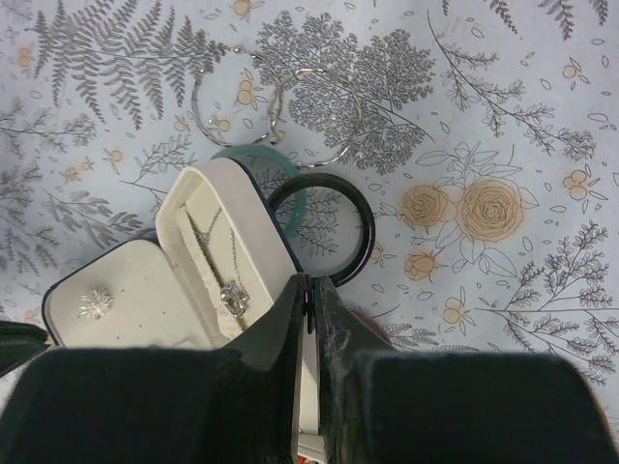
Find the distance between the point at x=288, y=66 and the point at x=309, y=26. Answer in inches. 1.1in
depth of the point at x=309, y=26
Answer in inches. 9.7in
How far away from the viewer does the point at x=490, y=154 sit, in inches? 9.2in
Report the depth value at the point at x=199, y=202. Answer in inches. 8.5in
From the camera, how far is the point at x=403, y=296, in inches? 9.9in
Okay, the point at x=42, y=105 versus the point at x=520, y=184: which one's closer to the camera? the point at x=520, y=184
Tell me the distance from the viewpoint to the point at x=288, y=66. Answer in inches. 9.9in
